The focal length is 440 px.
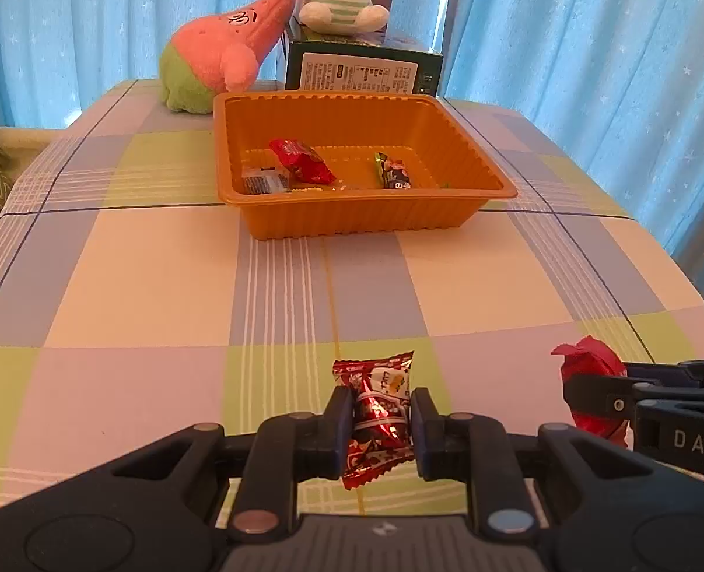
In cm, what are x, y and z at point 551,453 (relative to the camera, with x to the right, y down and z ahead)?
(4.2, 3.5, 8.0)

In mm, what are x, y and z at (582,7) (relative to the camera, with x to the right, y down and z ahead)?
(455, -572, 656)

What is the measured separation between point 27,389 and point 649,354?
1.671ft

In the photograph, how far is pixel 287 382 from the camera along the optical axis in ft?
0.901

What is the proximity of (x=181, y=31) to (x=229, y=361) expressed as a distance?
49.3 cm

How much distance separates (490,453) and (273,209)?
287 mm

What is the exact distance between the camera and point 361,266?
36.7 cm

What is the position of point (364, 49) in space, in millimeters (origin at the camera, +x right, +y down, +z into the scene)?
(11, -294, 486)

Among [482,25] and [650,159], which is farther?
[650,159]

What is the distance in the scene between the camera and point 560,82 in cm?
77.8

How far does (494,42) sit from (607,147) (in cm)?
36.6

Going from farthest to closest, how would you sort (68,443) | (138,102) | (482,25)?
(482,25) → (138,102) → (68,443)

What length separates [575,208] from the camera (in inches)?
20.11

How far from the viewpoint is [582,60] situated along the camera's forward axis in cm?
73.6

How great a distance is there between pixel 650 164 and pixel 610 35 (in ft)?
1.102

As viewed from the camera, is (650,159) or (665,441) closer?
(665,441)

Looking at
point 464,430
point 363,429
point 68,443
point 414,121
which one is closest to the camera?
point 464,430

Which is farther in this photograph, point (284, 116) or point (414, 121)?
point (414, 121)

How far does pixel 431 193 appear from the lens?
35.6cm

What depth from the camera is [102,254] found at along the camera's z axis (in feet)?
1.092

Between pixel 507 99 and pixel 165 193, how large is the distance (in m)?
0.737

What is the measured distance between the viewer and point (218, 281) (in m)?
0.331

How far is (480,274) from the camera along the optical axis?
1.255ft
